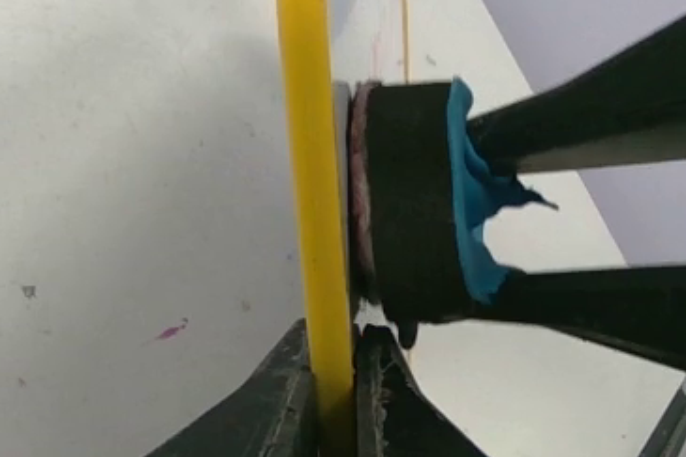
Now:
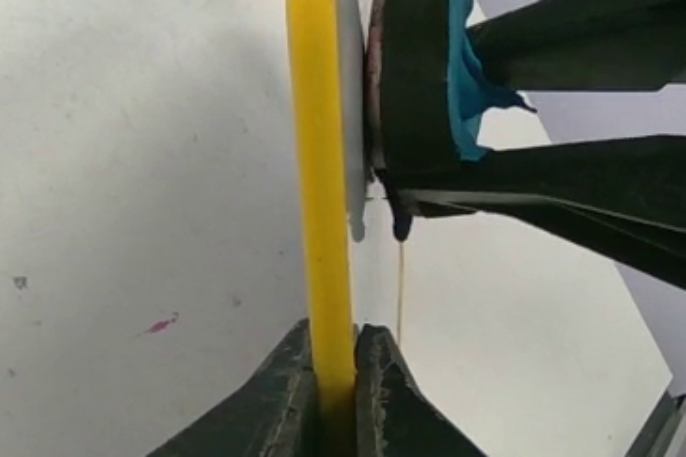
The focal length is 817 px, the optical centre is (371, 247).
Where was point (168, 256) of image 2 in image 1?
[176, 263]
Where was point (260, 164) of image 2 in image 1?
[267, 168]
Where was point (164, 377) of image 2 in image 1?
[174, 383]
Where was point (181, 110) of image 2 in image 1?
[187, 115]
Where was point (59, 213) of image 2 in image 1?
[66, 221]
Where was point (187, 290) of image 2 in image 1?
[195, 296]
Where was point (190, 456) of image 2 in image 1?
on the gripper
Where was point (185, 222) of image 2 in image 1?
[192, 228]
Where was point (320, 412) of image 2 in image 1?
on the gripper
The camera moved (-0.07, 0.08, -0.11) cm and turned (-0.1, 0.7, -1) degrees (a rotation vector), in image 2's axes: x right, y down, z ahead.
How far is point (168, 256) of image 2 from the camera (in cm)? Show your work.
Same point in image 1: (176, 263)
Lens distortion: small
Corrected for the turn = (176, 263) rotated by (0.1, -0.7, 1) degrees = (165, 258)
Parallax in x = 165 − 168 = -3 px, too small to triangulate
Depth ≈ 31.5 cm
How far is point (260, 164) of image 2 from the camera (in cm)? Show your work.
Same point in image 1: (267, 168)
Lens distortion: small
Corrected for the turn = (267, 168) rotated by (0.1, -0.7, 1) degrees = (258, 165)
Parallax in x = 258 − 260 = -2 px, too small to triangulate
Depth ≈ 38.7 cm
